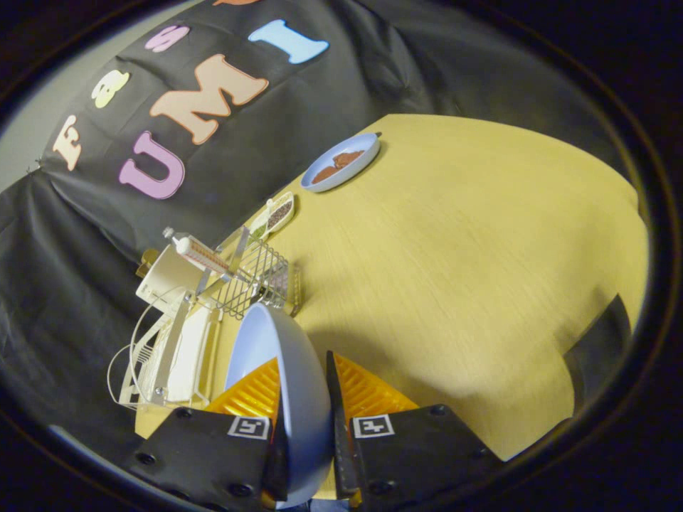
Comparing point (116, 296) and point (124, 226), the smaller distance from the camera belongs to point (116, 296).
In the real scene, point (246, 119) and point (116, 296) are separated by 0.97 metres, point to point.
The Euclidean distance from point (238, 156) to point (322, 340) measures 0.80 metres.
